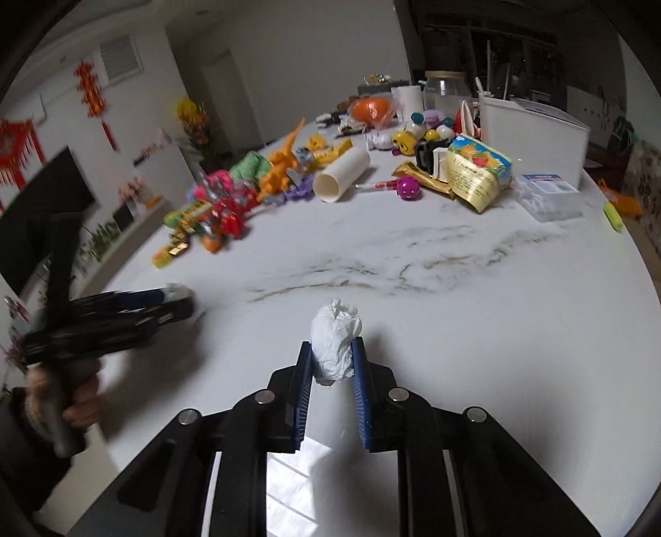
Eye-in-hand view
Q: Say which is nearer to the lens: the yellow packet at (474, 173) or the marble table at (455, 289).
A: marble table
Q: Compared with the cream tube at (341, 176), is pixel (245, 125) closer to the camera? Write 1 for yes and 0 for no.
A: 0
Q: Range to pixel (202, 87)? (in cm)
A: 244.5
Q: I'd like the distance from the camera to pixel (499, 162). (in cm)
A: 19.7
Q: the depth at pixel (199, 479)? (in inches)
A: 1.8
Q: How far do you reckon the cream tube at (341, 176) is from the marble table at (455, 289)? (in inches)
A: 7.3
